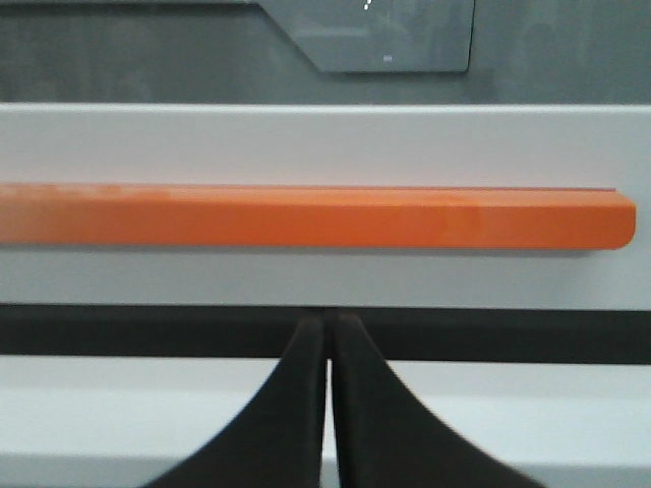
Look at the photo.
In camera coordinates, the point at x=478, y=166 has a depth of 24.1 centimetres.
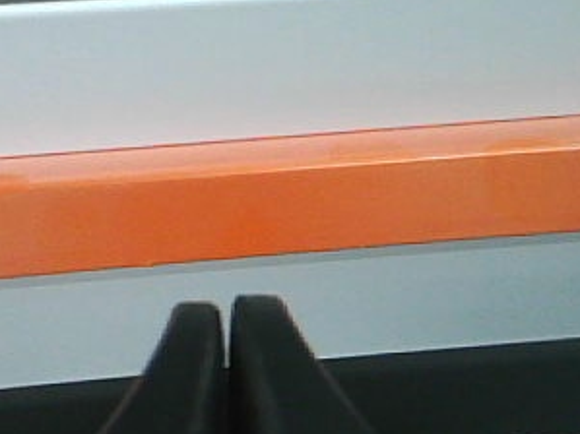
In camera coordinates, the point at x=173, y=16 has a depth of 22.6 centimetres.
